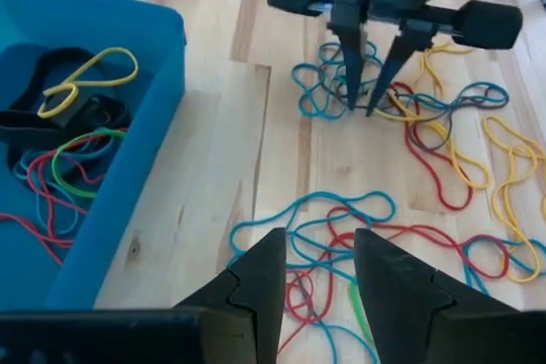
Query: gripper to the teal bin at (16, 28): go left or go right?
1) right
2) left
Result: 2
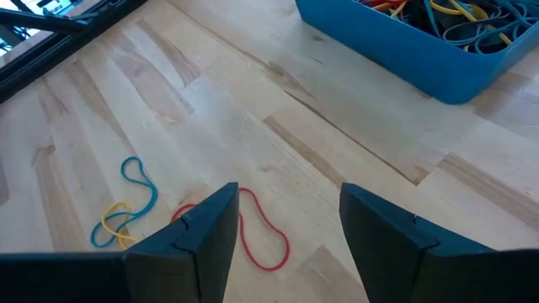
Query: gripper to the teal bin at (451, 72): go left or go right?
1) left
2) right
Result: 2
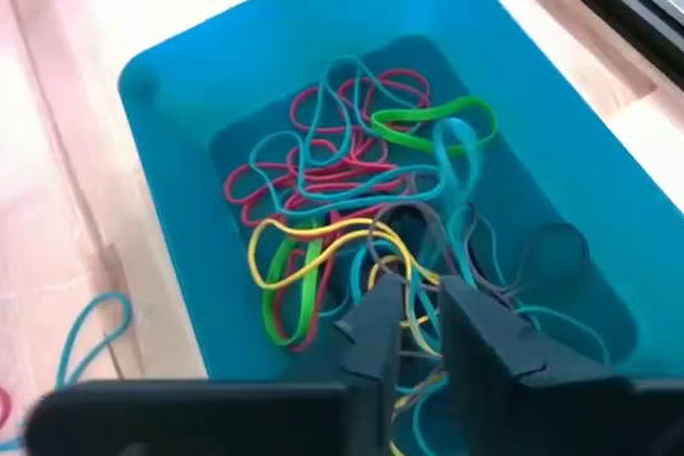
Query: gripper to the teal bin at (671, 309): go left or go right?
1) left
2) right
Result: 2
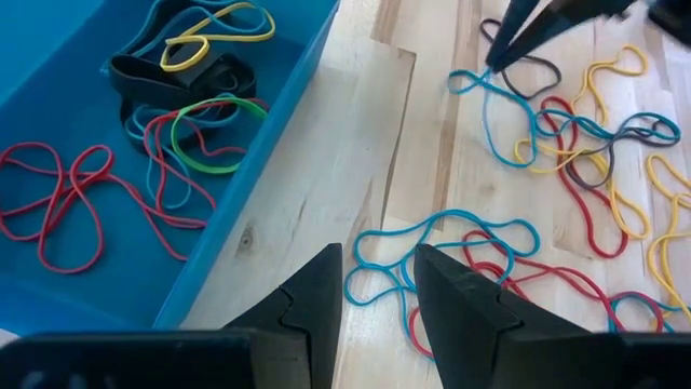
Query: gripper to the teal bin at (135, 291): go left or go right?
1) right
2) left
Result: 2
